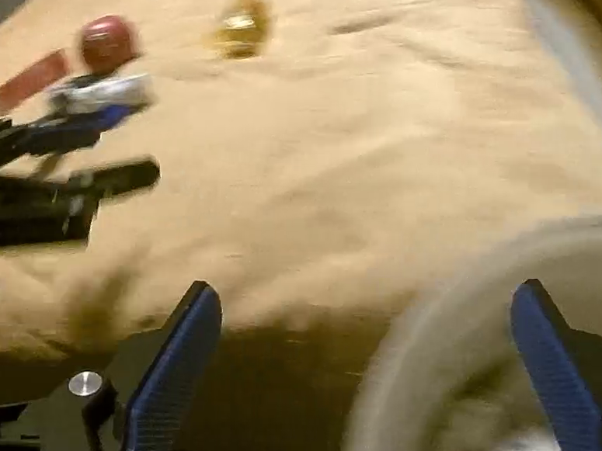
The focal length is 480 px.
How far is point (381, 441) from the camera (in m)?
0.192
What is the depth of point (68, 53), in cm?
62.5
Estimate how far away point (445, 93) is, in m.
0.380
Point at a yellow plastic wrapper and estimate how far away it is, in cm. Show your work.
Location: (243, 29)
Endpoints: (220, 18), (267, 37)
Apparent span = √((267 − 220)² + (37 − 18)²) = 51 px
True span ≈ 5.5 cm
Distance from the camera = focal length × true span / apparent span = 480 × 5.5 / 51 = 51.8 cm
